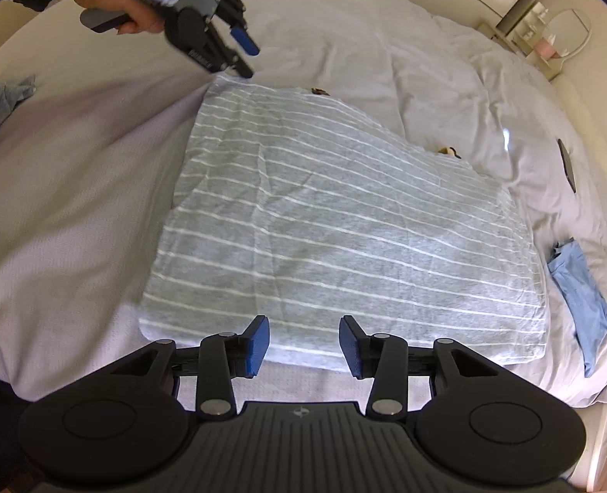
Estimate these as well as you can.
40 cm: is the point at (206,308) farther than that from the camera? nope
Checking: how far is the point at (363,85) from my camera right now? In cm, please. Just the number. 41
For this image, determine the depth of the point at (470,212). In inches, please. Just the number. 13
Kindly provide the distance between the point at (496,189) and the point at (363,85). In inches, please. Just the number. 11
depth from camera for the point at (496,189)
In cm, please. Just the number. 39
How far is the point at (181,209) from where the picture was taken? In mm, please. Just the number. 227
